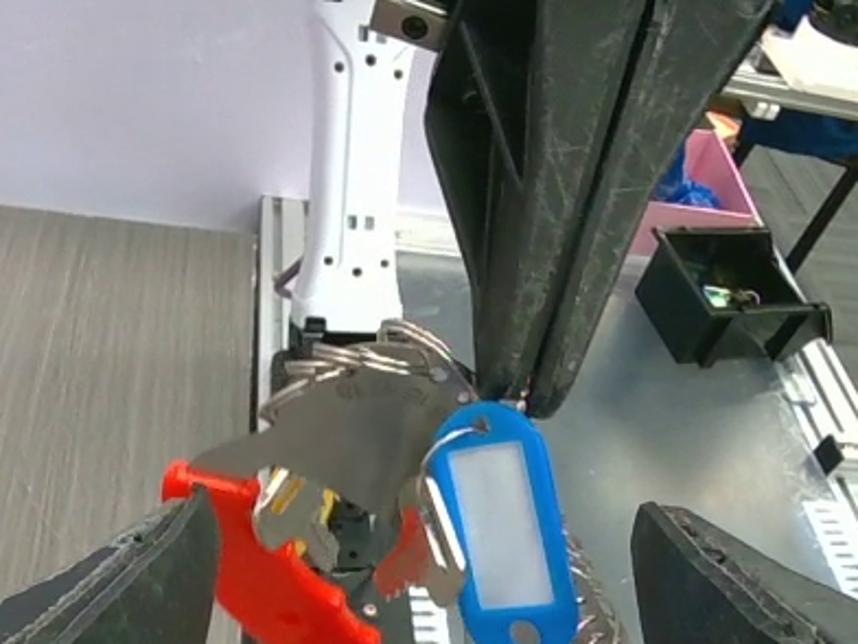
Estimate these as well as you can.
Input: If the blue tag at (497, 542) and the silver key at (342, 458) were both pushed rightward across the camera's view, which of the blue tag at (497, 542) or the silver key at (342, 458) would be in the lead?
Output: the blue tag
Input: If this image were rotated a full 360 degrees, on which side of the silver key at (342, 458) would the blue tag at (497, 542) be, left or right?
Output: right
